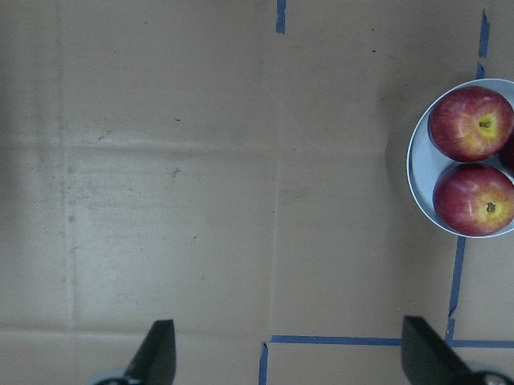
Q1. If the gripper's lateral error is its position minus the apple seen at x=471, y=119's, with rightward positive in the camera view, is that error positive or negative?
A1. negative

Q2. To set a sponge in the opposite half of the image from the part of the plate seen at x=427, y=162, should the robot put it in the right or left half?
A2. left

